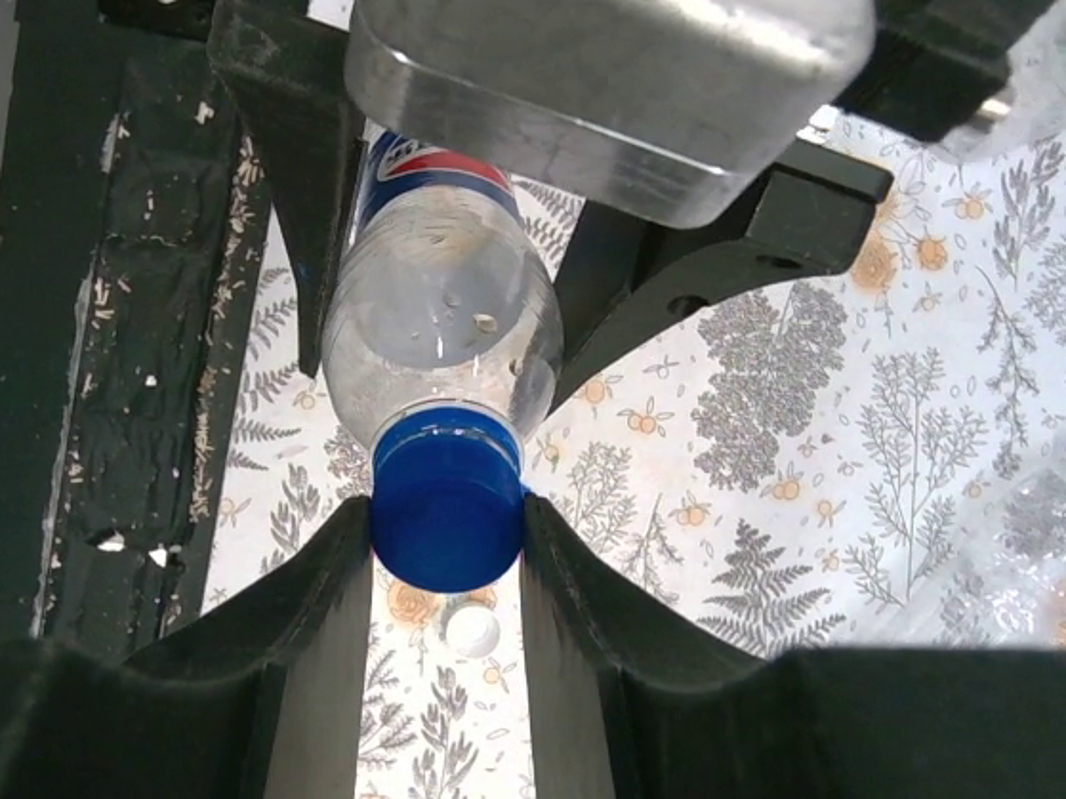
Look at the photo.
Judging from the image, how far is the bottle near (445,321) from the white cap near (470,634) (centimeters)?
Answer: 29.6 cm
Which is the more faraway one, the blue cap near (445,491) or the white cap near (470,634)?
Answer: The white cap
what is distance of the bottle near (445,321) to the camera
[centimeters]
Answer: 16.9 cm
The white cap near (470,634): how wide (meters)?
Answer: 0.033 m
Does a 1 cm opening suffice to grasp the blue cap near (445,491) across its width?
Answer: No
